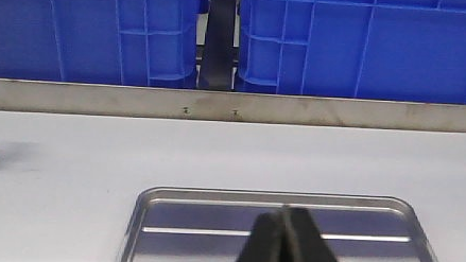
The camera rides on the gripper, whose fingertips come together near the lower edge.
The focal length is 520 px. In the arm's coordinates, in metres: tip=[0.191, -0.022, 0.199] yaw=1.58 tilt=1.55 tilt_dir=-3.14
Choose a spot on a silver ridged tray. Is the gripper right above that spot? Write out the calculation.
Silver ridged tray: pixel (151, 237)
Spot straight below the gripper: below the image
Error right in the image ~ -0.086 m
Error up in the image ~ 0.245 m
Image right, in the arm's axes = (cos(yaw), sin(yaw)) = (cos(1.58), sin(1.58)) = (-0.009, 1.000)
Image up, in the arm's axes = (-sin(yaw), cos(yaw)) = (-1.000, -0.009)
Move = error right * image right + error up * image up = -0.086 * (-0.009, 1.000) + 0.245 * (-1.000, -0.009) = (-0.244, -0.088) m
New position = tip + move = (0.191, -0.022) + (-0.244, -0.088) = (-0.053, -0.110) m
Distance to move = sqrt((-0.244)**2 + (-0.088)**2) = 0.259 m
Lined up (within 0.02 m)? 0.259 >= 0.02, so no
